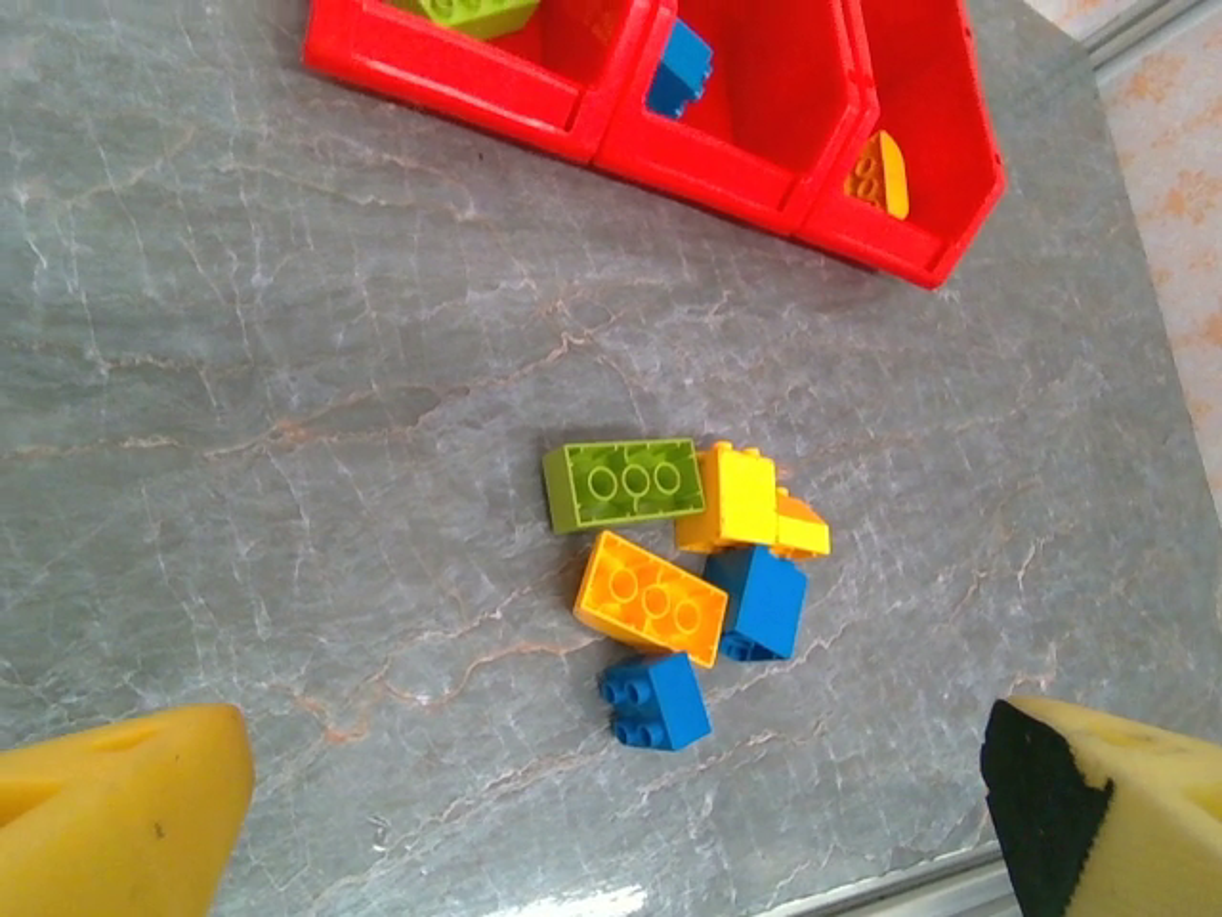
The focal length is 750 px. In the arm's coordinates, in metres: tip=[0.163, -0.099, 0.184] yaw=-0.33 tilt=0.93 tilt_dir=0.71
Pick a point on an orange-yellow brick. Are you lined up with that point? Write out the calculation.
Orange-yellow brick: pixel (642, 600)
Spot straight below the gripper: (303, 716)
Error right in the image ≈ 0.115 m
Error up in the image ≈ 0.041 m
Image right, in the arm's axes = (cos(yaw), sin(yaw)) = (cos(-0.33), sin(-0.33)) = (0.946, -0.324)
Image up, in the arm's axes = (-sin(yaw), cos(yaw)) = (0.324, 0.946)
Move = error right × image right + error up × image up = 0.115 × (0.946, -0.324) + 0.041 × (0.324, 0.946) = (0.122, 0.002) m
Goal = tip + move = (0.163, -0.099) + (0.122, 0.002) = (0.285, -0.097) m
Distance to move = √(0.122² + 0.002²) = 0.122 m
Lined up (within 0.02 m)? 0.122 ≥ 0.02, so no
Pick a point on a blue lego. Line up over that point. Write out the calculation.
Blue lego: pixel (684, 67)
Spot straight below the gripper: (303, 716)
Error right in the image ≈ 0.135 m
Error up in the image ≈ 0.298 m
Image right, in the arm's axes = (cos(yaw), sin(yaw)) = (cos(-0.33), sin(-0.33)) = (0.946, -0.324)
Image up, in the arm's axes = (-sin(yaw), cos(yaw)) = (0.324, 0.946)
Move = error right × image right + error up × image up = 0.135 × (0.946, -0.324) + 0.298 × (0.324, 0.946) = (0.224, 0.238) m
Goal = tip + move = (0.163, -0.099) + (0.224, 0.238) = (0.387, 0.139) m
Distance to move = √(0.224² + 0.238²) = 0.327 m
Lined up before moving (within 0.02 m)? 0.327 ≥ 0.02, so no
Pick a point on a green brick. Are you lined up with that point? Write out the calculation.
Green brick: pixel (646, 478)
Spot straight below the gripper: (303, 716)
Error right in the image ≈ 0.118 m
Error up in the image ≈ 0.091 m
Image right, in the arm's axes = (cos(yaw), sin(yaw)) = (cos(-0.33), sin(-0.33)) = (0.946, -0.324)
Image up, in the arm's axes = (-sin(yaw), cos(yaw)) = (0.324, 0.946)
Move = error right × image right + error up × image up = 0.118 × (0.946, -0.324) + 0.091 × (0.324, 0.946) = (0.141, 0.048) m
Goal = tip + move = (0.163, -0.099) + (0.141, 0.048) = (0.304, -0.051) m
Distance to move = √(0.141² + 0.048²) = 0.149 m
Lined up (within 0.02 m)? 0.149 ≥ 0.02, so no
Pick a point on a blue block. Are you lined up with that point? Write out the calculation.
Blue block: pixel (766, 583)
Spot straight below the gripper: (303, 716)
Error right in the image ≈ 0.172 m
Error up in the image ≈ 0.051 m
Image right, in the arm's axes = (cos(yaw), sin(yaw)) = (cos(-0.33), sin(-0.33)) = (0.946, -0.324)
Image up, in the arm's axes = (-sin(yaw), cos(yaw)) = (0.324, 0.946)
Move = error right × image right + error up × image up = 0.172 × (0.946, -0.324) + 0.051 × (0.324, 0.946) = (0.179, -0.007) m
Goal = tip + move = (0.163, -0.099) + (0.179, -0.007) = (0.342, -0.106) m
Distance to move = √(0.179² + (-0.007)²) = 0.179 m
Lined up (within 0.02 m)? 0.179 ≥ 0.02, so no
